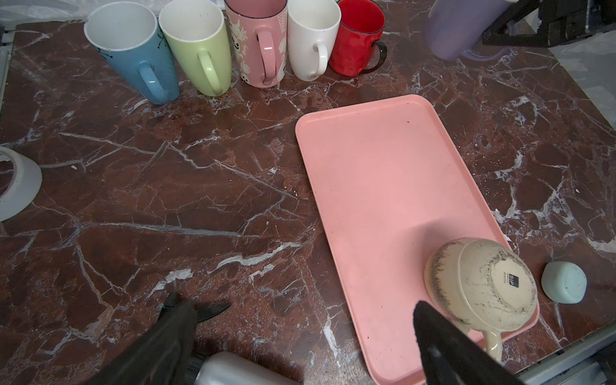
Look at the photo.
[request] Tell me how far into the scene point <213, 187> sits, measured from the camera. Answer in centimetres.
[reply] around 32.2 centimetres
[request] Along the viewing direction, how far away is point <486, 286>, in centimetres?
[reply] around 22.8 centimetres
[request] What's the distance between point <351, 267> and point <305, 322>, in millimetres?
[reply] around 91 millimetres
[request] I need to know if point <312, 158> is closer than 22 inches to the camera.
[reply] yes
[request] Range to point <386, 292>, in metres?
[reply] around 0.298 metres
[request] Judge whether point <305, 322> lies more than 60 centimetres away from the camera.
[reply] no
